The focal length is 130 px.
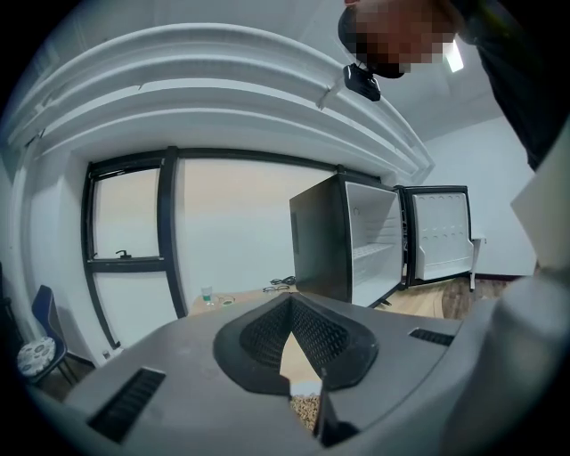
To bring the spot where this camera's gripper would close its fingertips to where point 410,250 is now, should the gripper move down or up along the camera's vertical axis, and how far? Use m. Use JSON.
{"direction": "down", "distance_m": 0.050}

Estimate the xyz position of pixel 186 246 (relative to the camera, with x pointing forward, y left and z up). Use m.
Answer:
(0.870, 0.749, -0.139)

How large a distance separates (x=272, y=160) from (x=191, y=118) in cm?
73.4

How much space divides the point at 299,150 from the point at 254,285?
4.087 feet

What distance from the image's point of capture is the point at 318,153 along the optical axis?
1.19 meters

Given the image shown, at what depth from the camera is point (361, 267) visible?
66.7 centimetres

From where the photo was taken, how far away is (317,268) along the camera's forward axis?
0.48 metres

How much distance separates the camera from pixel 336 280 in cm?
38.7

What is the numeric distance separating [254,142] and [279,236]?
31.76 inches

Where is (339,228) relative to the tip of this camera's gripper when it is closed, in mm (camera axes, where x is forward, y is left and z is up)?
(257, -143, 51)

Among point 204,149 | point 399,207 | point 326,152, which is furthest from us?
point 326,152

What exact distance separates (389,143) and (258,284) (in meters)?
2.16

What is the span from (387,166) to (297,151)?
54.36 inches

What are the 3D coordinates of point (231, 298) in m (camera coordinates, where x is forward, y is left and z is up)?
(0.589, 0.272, -0.350)

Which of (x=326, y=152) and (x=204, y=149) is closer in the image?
(x=204, y=149)

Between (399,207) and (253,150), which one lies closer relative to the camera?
(399,207)

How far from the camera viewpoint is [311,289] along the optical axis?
0.53m

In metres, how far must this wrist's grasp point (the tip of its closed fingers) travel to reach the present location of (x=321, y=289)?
0.41

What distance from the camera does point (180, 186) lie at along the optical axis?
0.87m

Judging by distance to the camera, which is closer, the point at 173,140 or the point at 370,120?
the point at 173,140

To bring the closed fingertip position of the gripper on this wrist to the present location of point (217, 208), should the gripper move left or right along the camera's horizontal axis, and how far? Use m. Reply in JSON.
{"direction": "left", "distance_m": 0.542}

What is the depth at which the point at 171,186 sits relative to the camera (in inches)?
30.54

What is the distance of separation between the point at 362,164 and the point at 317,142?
2.499 feet

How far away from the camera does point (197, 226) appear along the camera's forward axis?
2.980ft

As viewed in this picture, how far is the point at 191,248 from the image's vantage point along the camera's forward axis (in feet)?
2.90

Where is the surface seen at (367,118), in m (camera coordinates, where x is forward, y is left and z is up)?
(0.888, -0.716, 0.975)

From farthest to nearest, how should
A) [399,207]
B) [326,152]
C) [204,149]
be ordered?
[326,152], [204,149], [399,207]
